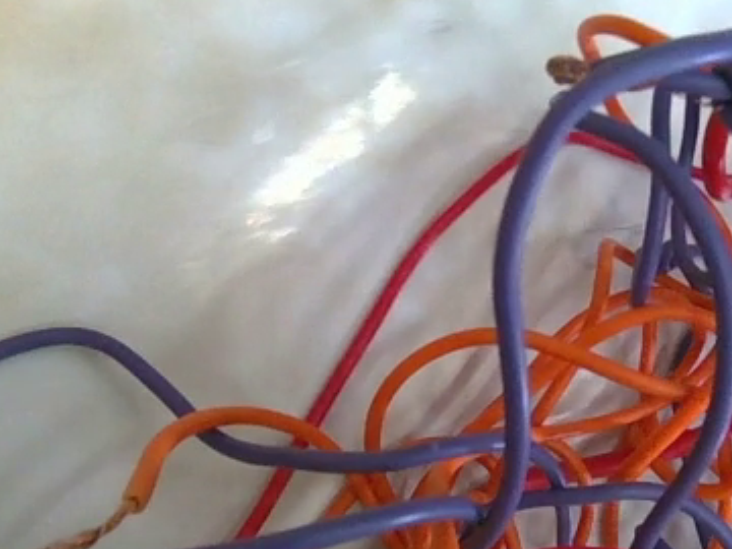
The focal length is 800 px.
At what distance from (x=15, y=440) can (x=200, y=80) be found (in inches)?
1.71

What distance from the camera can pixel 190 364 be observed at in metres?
0.090

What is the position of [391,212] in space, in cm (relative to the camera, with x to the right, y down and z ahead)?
(0.3, -0.8, 10.0)

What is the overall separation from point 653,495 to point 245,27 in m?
0.071

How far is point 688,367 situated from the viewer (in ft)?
0.360

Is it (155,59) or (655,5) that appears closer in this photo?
(155,59)

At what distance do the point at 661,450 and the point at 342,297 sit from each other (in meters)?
0.043

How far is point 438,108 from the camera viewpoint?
103 millimetres

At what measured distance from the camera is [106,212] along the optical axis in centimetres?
8.8

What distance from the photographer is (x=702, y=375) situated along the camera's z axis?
9.9 centimetres

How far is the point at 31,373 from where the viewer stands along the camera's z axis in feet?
0.276

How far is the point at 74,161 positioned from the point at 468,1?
0.053 m

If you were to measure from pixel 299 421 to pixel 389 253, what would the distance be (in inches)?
0.98

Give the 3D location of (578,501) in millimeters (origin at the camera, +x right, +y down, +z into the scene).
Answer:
(24, 26, 89)

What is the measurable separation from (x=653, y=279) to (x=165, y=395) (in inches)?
2.46

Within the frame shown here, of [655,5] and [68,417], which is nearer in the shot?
[68,417]

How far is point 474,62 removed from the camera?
0.106 m

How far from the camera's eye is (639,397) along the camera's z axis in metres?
0.110

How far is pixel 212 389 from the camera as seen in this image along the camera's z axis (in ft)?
0.296

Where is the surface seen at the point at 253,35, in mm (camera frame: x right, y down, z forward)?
(-13, -27, 96)

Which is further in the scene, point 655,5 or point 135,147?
point 655,5
